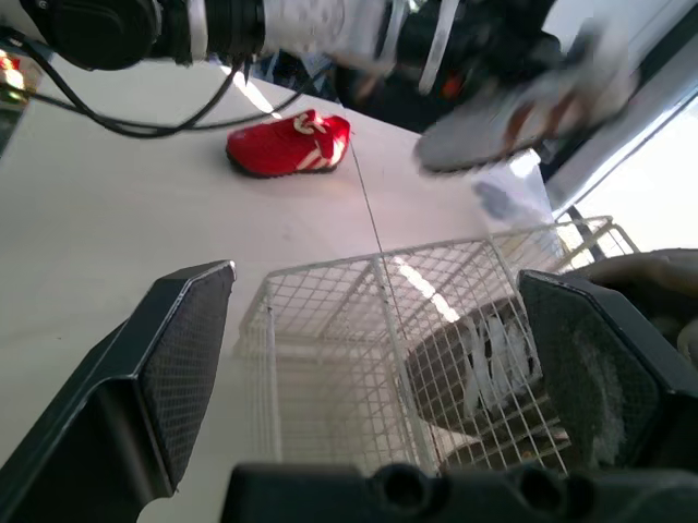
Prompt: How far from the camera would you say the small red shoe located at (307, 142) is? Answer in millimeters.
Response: It's 503mm away.

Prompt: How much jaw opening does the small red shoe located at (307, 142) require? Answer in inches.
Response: Around 3in across.

